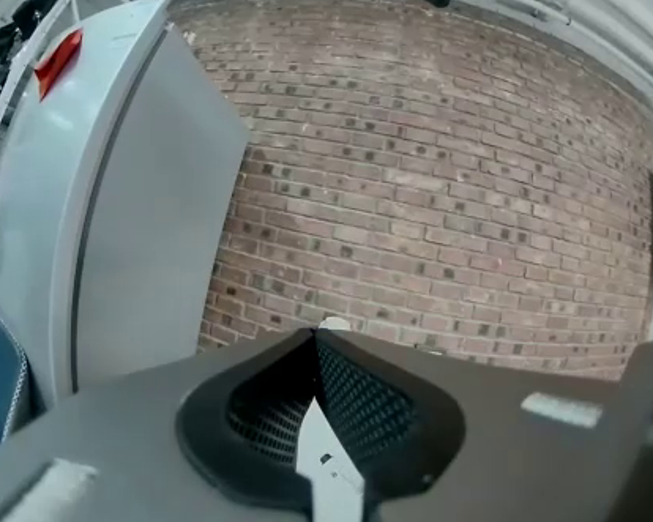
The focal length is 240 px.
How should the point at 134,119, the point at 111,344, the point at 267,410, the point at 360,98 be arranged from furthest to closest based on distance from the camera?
the point at 360,98 > the point at 111,344 > the point at 134,119 > the point at 267,410

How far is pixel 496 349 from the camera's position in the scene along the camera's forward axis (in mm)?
771

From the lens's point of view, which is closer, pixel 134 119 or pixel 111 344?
pixel 134 119

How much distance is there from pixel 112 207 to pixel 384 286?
749 millimetres

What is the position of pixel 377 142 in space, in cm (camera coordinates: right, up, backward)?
(18.6, 40.8, -76.2)

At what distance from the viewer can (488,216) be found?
2.461 ft

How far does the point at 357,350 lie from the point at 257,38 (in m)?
1.276

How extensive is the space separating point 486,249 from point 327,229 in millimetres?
559

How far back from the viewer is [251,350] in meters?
0.082

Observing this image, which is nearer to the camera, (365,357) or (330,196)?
(365,357)

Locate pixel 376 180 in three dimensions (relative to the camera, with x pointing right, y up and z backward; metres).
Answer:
(0.172, 0.268, -0.770)

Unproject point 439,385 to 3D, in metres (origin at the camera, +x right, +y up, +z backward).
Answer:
(0.031, -0.035, -0.061)

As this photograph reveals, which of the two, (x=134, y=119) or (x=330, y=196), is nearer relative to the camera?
(x=134, y=119)

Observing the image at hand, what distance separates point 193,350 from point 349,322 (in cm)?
54.1

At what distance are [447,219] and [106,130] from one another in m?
0.912

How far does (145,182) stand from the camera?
1.231ft

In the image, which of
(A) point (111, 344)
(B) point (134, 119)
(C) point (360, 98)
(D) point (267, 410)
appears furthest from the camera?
(C) point (360, 98)

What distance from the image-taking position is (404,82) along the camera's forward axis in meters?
0.740

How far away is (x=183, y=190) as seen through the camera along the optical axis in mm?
497

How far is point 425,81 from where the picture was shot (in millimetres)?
734

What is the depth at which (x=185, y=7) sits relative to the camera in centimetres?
78.3

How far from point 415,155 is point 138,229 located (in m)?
0.839

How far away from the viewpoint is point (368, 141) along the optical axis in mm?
763
